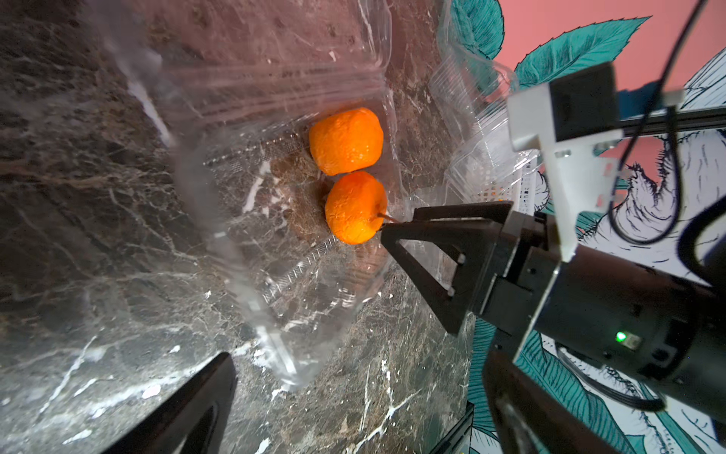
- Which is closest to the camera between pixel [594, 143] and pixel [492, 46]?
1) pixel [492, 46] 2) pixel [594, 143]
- 2
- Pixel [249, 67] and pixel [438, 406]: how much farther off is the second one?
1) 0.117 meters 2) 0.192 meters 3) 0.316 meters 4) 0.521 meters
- 3
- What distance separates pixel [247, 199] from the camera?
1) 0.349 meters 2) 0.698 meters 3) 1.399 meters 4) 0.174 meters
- 4
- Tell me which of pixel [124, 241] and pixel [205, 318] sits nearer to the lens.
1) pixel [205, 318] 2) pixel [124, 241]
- 2
